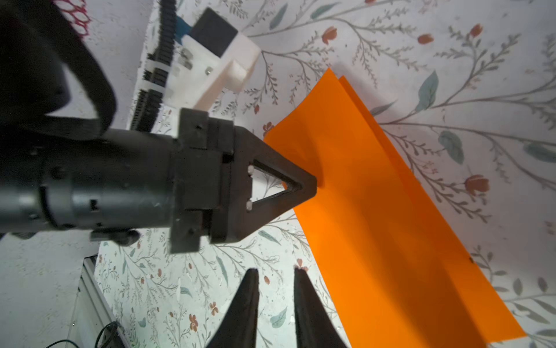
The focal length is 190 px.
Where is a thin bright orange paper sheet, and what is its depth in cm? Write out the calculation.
Position in the image: (412, 294)
Endpoints: (322, 275), (430, 199)
Size in the image = sqrt((430 - 322)^2 + (275 - 199)^2) = 132 px
Real size: about 9.9 cm
Depth = focal length * real size / size in the image = 190 * 9.9 / 132 = 14.2 cm
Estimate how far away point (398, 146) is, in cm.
14.9
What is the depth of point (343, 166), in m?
0.161
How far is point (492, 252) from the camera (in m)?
0.117
